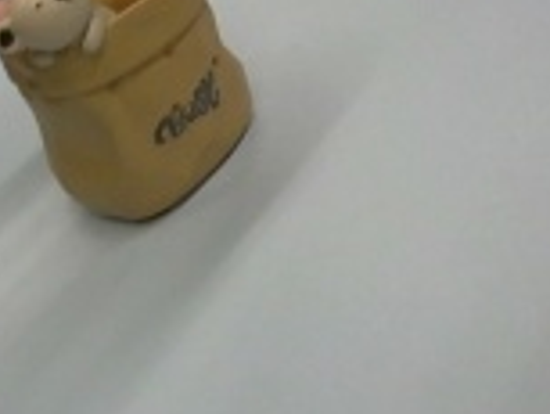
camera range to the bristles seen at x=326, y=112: Not in the image
